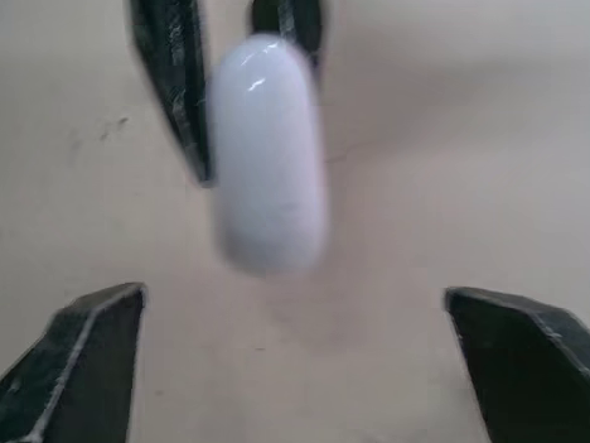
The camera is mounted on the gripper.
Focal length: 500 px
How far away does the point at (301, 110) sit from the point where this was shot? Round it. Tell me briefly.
It's 10 cm away.
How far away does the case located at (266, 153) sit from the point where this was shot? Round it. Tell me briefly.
It's 10 cm away.
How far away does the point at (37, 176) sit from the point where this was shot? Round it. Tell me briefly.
It's 17 cm away.
